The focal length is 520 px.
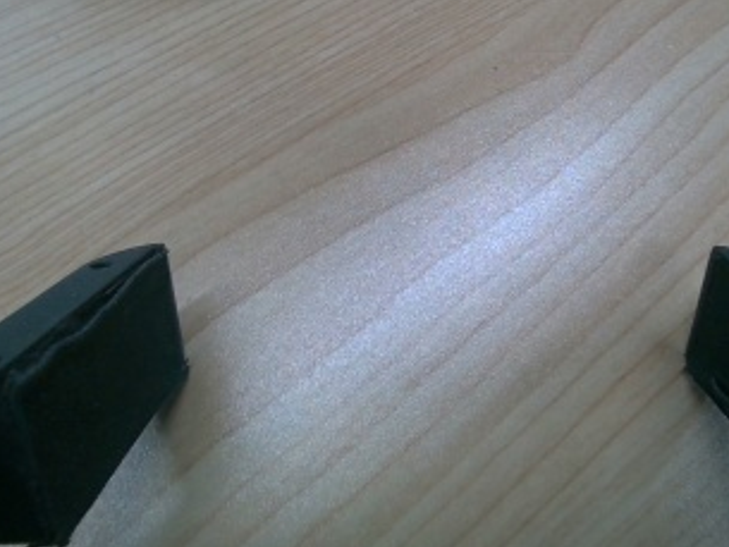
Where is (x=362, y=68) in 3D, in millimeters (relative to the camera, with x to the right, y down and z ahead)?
(0, -49, 124)

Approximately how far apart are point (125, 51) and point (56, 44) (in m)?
0.017

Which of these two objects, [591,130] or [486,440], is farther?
[591,130]

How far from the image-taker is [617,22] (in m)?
0.126

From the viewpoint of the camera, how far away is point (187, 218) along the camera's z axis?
0.360 feet

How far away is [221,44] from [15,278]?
7.0 centimetres

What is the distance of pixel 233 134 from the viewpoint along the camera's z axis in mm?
117

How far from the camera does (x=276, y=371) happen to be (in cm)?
9.6

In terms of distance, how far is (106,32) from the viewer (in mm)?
131

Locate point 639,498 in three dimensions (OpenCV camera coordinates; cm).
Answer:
(4.7, 3.9, 8.5)

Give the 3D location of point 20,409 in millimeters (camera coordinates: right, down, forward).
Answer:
(-35, 14, 56)

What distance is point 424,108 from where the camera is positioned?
118mm

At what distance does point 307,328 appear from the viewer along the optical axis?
99 mm

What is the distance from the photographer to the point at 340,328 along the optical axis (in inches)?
3.89

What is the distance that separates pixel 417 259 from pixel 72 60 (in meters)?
0.096

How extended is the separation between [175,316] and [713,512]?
9.5 centimetres

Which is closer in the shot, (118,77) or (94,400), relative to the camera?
(94,400)

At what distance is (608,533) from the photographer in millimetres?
83

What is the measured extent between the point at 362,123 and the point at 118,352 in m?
0.072

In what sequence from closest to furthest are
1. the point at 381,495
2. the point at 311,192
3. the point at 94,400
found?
the point at 94,400 → the point at 381,495 → the point at 311,192

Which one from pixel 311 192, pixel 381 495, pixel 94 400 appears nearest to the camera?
pixel 94 400

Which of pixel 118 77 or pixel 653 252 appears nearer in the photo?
pixel 653 252
